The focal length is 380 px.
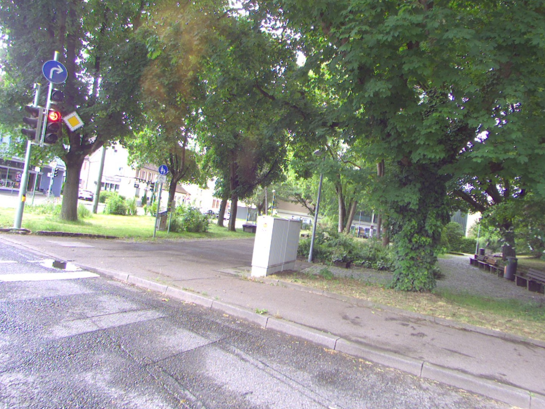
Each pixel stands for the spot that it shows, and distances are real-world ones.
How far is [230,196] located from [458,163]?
21174 millimetres

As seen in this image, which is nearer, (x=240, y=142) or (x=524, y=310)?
(x=524, y=310)

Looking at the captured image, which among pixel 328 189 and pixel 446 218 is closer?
pixel 446 218

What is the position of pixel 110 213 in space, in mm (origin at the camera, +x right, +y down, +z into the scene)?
(-12461, 710, 29760)

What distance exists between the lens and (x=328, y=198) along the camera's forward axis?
45783 millimetres

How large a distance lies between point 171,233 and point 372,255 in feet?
31.0

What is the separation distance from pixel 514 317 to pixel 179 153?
2839 centimetres

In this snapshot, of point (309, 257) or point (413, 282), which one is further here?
point (309, 257)

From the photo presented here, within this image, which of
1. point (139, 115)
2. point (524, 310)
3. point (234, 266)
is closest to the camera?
point (524, 310)

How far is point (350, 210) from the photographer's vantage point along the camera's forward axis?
140 ft

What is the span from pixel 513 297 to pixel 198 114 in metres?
20.9

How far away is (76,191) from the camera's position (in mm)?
16084

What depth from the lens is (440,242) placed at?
8395 millimetres

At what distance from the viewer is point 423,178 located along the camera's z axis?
8148 mm

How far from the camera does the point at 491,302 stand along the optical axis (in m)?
9.17

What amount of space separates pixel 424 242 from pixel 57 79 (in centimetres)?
1047

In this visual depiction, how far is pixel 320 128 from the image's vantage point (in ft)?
30.8

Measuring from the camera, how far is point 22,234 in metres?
10.8

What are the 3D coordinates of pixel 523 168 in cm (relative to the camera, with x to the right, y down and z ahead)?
(414, -57, 604)

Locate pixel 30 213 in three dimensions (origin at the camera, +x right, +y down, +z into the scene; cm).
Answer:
(-1193, 42, 1931)

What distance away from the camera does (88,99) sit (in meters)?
17.6

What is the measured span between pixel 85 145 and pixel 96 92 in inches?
113

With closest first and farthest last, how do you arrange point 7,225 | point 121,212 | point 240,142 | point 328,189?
1. point 7,225
2. point 240,142
3. point 121,212
4. point 328,189
